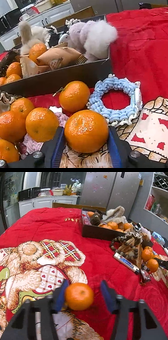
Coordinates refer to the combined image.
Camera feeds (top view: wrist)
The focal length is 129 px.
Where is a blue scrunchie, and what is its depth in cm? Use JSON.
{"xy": [115, 99], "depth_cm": 14.8}
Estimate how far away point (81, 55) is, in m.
0.152
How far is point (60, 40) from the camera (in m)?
0.185
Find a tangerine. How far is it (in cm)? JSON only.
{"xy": [86, 131], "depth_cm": 10.0}
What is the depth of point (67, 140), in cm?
10.7
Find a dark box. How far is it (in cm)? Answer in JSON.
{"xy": [52, 80], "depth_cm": 17.3}
